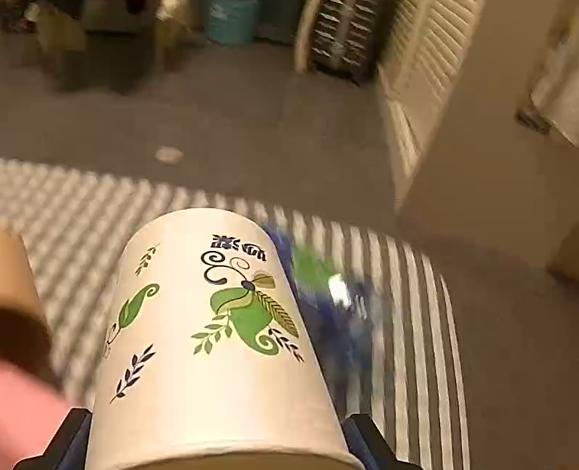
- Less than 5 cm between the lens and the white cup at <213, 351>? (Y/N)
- N
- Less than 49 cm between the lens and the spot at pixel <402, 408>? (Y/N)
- Y
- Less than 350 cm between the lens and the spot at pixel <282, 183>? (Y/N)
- Y
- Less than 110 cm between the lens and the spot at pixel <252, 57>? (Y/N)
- N
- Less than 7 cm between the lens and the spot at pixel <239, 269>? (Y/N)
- N
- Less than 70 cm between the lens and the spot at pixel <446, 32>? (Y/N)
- N
